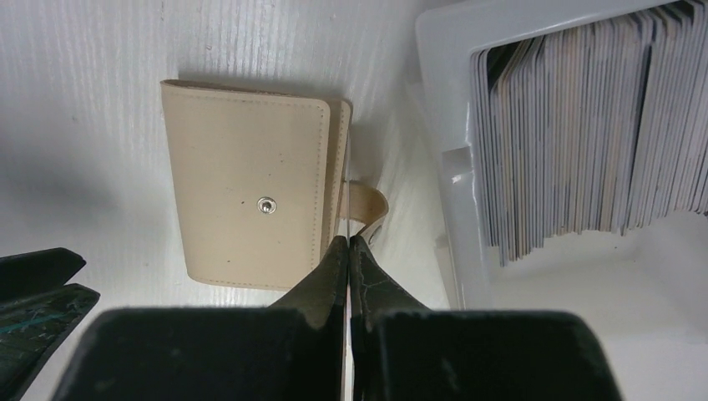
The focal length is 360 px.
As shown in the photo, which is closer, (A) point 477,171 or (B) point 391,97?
(A) point 477,171

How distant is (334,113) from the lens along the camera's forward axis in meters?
0.153

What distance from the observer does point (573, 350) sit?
0.103ft

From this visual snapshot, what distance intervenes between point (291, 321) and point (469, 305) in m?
0.095

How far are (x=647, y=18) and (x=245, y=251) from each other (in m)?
0.170

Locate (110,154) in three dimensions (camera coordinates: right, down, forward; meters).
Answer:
(-0.119, -0.023, 0.176)

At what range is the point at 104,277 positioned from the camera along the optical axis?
0.707 ft

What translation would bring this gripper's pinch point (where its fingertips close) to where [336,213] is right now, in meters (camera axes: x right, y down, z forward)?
(-0.006, -0.011, 0.027)

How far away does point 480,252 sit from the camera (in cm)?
10.5

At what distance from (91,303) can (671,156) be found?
0.704 feet

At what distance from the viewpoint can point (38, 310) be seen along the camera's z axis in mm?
144

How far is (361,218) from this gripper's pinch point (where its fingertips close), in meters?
0.033

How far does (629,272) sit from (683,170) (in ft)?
0.438

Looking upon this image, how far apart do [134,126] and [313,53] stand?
9.2cm

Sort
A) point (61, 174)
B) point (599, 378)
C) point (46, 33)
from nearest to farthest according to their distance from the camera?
point (599, 378) < point (46, 33) < point (61, 174)

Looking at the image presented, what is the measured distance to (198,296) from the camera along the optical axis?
0.728 ft

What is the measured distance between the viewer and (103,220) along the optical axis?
19.5 cm

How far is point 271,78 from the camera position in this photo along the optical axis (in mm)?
158

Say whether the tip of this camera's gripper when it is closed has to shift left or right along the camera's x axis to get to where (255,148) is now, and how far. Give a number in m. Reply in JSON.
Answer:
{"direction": "left", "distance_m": 0.040}

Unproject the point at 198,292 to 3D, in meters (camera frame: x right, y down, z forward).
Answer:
(-0.094, 0.056, 0.220)

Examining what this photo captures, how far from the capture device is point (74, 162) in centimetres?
17.8

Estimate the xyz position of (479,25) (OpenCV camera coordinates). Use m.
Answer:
(0.027, -0.038, 0.077)

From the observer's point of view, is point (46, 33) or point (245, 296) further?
point (245, 296)

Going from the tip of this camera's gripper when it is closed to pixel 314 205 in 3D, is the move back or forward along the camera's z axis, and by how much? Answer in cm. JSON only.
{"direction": "forward", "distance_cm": 2.0}

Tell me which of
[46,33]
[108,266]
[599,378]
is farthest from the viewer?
[108,266]

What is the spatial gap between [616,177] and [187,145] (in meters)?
0.155

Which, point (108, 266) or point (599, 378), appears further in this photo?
point (108, 266)
